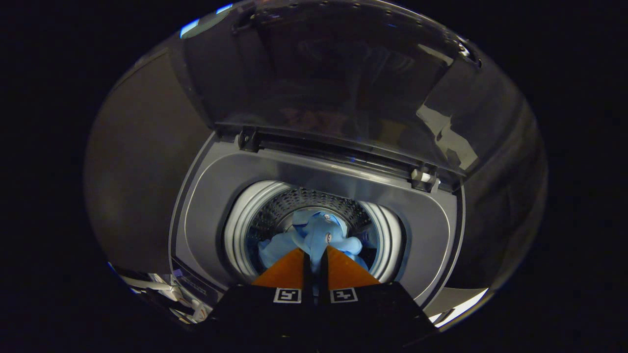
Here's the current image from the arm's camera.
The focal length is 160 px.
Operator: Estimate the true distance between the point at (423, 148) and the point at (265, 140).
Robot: Approximately 8.4 inches.
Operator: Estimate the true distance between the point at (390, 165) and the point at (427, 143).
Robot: Approximately 2.5 inches.
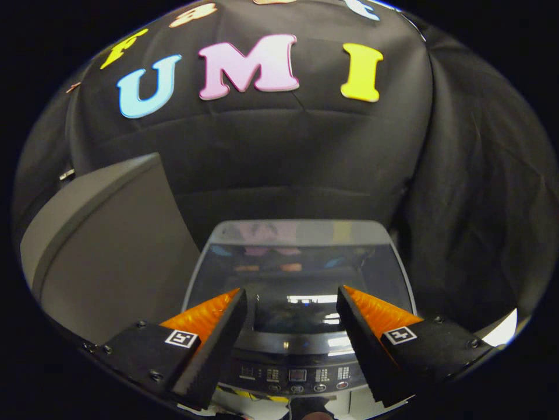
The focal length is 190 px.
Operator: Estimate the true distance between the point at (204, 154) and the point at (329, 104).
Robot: Approximately 20.6 inches.
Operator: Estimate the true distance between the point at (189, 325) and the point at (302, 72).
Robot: Approximately 29.7 inches.
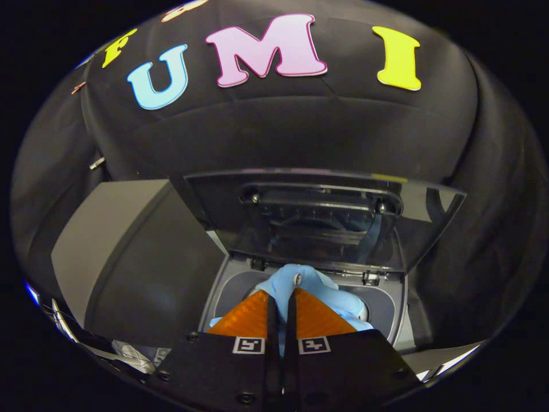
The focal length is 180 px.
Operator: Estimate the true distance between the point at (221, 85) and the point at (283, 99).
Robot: Approximately 9.2 inches.
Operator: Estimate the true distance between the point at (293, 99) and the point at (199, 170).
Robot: Approximately 22.1 inches.
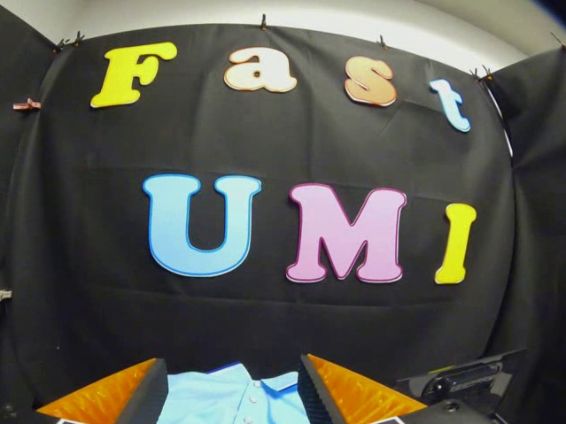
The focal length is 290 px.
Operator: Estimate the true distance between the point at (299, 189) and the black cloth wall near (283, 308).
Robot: Approximately 15.0 inches.
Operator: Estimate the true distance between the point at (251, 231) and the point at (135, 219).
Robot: Approximately 13.1 inches.
